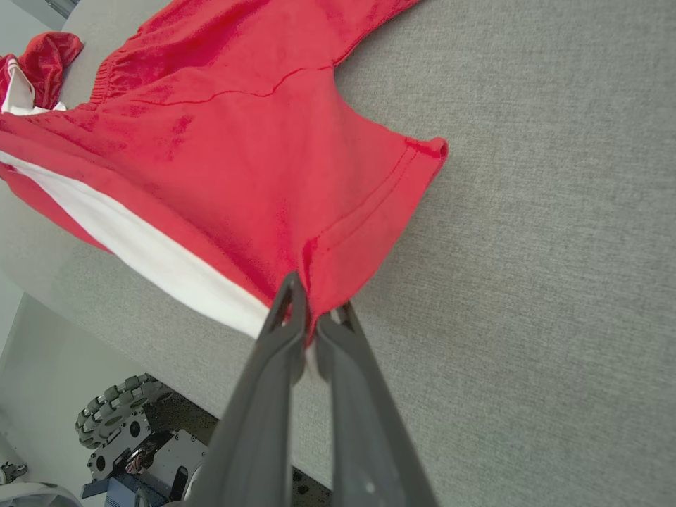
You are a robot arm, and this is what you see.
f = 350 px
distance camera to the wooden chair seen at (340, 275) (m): no wooden chair in this image
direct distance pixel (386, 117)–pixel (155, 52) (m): 0.218
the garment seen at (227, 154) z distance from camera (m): 0.239
